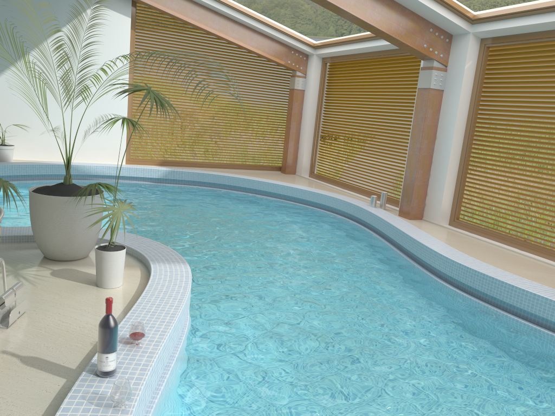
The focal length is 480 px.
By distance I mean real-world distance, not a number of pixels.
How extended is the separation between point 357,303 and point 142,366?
270 centimetres

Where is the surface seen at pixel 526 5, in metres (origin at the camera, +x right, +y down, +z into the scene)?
(3.38, -2.75, 6.52)

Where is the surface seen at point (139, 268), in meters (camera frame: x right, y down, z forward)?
(-1.30, 0.57, 4.52)

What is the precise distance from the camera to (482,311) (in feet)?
16.6

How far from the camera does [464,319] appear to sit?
4.76 metres

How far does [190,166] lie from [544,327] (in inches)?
354

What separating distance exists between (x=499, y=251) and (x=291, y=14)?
13.1 metres

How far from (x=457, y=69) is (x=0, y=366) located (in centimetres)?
730

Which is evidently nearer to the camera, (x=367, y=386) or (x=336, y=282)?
(x=367, y=386)

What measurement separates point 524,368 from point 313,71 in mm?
9379

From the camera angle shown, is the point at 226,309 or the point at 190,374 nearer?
the point at 190,374

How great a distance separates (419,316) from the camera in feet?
15.6

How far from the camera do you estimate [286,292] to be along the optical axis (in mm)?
5017

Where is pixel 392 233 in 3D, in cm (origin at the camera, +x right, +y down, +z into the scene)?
(174, 38, 729)

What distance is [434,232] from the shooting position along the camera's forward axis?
7.40 metres

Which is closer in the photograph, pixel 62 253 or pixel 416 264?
pixel 62 253

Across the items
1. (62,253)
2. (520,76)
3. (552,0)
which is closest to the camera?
(62,253)

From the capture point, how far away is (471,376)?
367 centimetres

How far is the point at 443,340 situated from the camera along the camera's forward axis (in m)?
4.25

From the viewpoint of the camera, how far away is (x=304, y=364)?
3602mm

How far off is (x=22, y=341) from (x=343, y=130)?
9440mm

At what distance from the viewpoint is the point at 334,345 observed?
395 centimetres

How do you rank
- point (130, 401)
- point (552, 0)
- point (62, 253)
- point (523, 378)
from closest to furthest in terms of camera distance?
point (130, 401)
point (523, 378)
point (62, 253)
point (552, 0)
